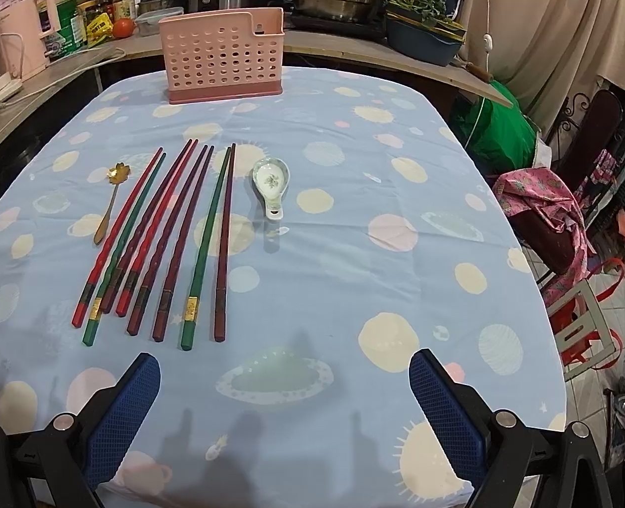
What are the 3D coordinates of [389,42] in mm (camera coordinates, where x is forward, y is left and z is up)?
(724, -237, 616)

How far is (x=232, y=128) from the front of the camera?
371mm

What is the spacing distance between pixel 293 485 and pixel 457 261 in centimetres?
23.3

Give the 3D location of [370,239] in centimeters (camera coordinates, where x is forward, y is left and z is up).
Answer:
(27.3, -5.2, 1.3)

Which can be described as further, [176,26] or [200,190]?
[176,26]

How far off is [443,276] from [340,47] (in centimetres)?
65.5

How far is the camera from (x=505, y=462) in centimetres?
4.9

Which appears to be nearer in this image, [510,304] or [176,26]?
[510,304]

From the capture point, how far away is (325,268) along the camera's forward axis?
0.25 metres

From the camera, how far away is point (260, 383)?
18.6 centimetres

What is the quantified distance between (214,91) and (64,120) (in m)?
0.48

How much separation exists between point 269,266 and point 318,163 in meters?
0.15

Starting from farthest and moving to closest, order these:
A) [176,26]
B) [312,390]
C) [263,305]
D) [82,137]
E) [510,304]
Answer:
[82,137], [176,26], [510,304], [263,305], [312,390]

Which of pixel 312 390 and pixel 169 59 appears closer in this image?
pixel 312 390

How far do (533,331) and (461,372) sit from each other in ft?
0.34

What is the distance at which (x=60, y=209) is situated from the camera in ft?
0.85

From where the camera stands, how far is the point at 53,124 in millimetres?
499

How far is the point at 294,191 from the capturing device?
0.30m

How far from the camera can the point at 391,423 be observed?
7.01 inches

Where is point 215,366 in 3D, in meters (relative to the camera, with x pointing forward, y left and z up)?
(0.190, 0.064, -0.075)

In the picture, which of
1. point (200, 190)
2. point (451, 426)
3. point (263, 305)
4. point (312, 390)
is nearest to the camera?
point (451, 426)

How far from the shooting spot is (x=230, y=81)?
1.362 feet

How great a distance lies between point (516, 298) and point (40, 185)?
0.58m
